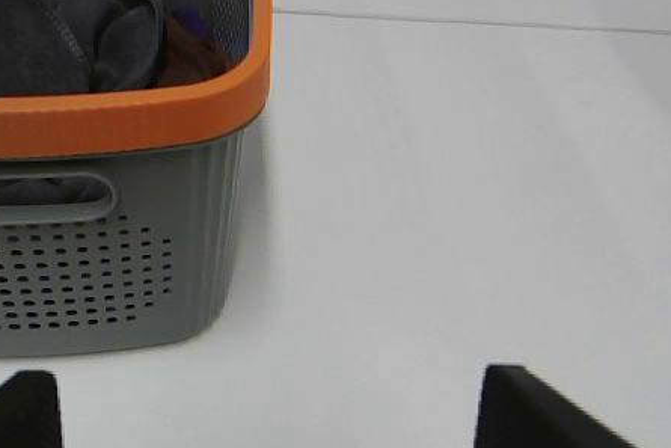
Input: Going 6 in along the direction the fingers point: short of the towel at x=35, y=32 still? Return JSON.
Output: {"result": true}
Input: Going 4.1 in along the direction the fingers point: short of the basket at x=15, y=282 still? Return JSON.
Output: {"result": true}
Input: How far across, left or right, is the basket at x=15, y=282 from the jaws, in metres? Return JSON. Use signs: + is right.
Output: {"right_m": -0.124}
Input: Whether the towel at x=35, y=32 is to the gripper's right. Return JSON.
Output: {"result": false}
